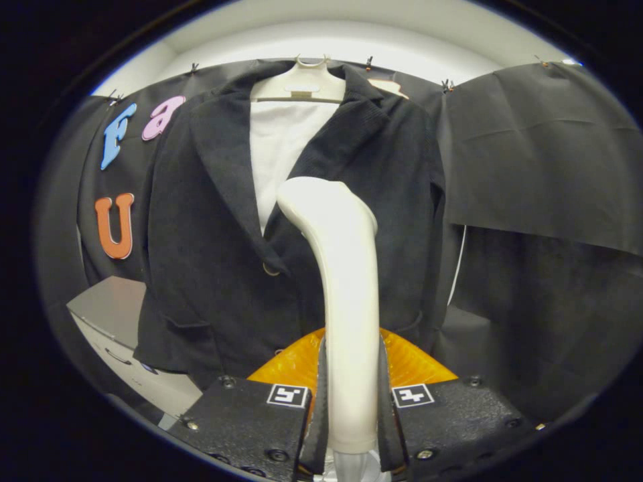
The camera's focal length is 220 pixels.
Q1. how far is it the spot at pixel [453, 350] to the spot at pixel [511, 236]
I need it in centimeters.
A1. 59.0

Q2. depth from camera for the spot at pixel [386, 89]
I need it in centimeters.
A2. 64.7

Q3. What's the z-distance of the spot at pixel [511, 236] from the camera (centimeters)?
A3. 47.6

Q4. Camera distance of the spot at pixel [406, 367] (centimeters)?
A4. 8.0

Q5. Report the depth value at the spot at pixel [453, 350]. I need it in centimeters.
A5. 66.6

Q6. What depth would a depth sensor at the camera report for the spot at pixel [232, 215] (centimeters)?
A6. 19.8

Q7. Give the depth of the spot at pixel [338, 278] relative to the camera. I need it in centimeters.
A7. 11.6

